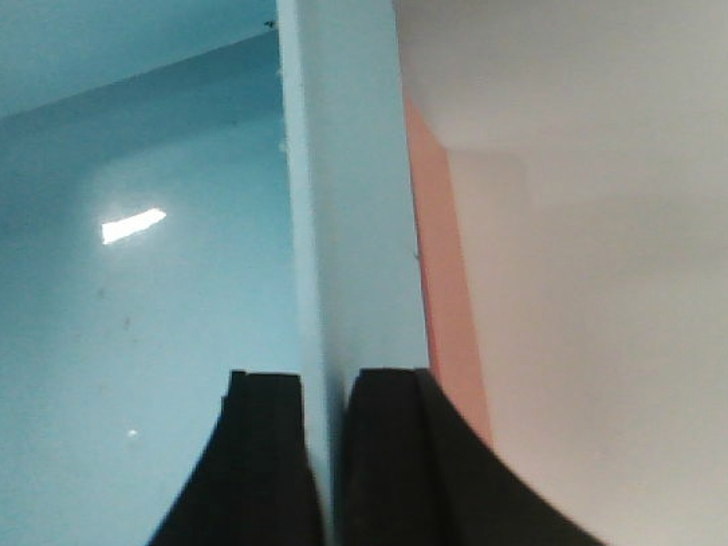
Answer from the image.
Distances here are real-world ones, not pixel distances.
Query: Distance of point column 6, row 251 relative to point column 357, row 188?
Result: 201 mm.
Query: Distance of point column 208, row 373 relative to point column 369, row 542?
Result: 172 mm.
Query: Distance of point column 719, row 215 relative to point column 406, row 179?
Result: 210 mm.
Query: Check: point column 357, row 188 nearer than 60 mm to camera?
Result: No.
Query: Nearer to camera: point column 369, row 542, or point column 719, row 215?
Result: Point column 369, row 542.
Query: Which is more close to camera, point column 208, row 373 or point column 406, row 179?
Result: Point column 406, row 179.
Query: how much deeper in the frame is point column 6, row 251 than point column 325, row 404
Result: 175 mm.
